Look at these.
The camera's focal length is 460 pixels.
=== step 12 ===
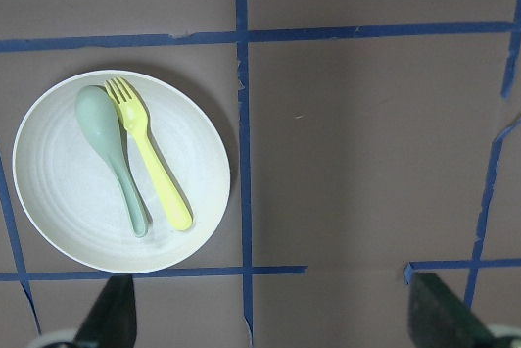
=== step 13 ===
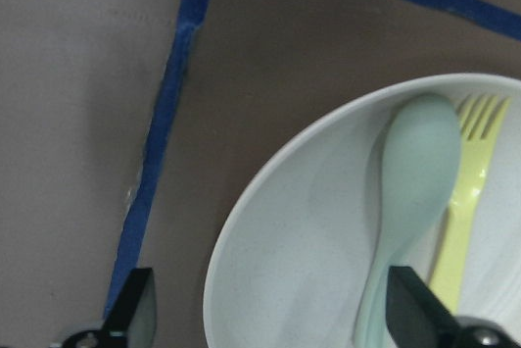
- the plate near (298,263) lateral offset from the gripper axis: 17mm to the right
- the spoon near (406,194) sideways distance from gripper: 60mm to the right
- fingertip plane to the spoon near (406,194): 45mm
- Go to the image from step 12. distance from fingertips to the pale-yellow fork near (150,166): 293mm
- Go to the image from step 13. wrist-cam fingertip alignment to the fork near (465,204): 96mm to the right, then 11mm up
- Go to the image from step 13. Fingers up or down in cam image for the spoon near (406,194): up
